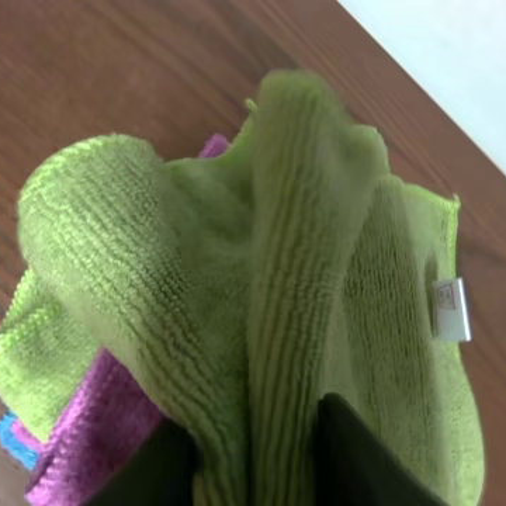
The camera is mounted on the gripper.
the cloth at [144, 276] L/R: left
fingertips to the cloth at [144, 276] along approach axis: 0.8 cm
